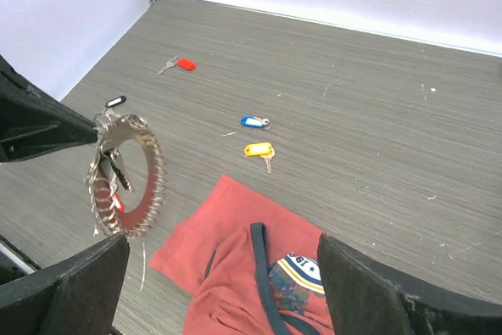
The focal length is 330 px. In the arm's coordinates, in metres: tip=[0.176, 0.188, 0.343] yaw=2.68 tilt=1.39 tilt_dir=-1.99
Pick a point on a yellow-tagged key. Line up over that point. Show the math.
Yellow-tagged key: pixel (259, 148)
Spot straight below the gripper: (274, 332)
Offset right in the picture ≈ -0.009 m
Offset up in the picture ≈ 0.303 m
Picture right, in the arm's axes = (cos(yaw), sin(yaw)) = (cos(2.68), sin(2.68)) = (-0.895, 0.445)
Picture up, in the arm's axes = (-sin(yaw), cos(yaw)) = (-0.445, -0.895)
Move = offset right · picture right + offset up · picture up = -0.009 · (-0.895, 0.445) + 0.303 · (-0.445, -0.895) = (-0.127, -0.275) m
New position = tip + move = (0.176, 0.188) + (-0.127, -0.275) = (0.049, -0.087) m
Distance to move = √((-0.127)² + (-0.275)²) = 0.303 m
Lined up before the move (within 0.02 m)? 0.303 ≥ 0.02, so no
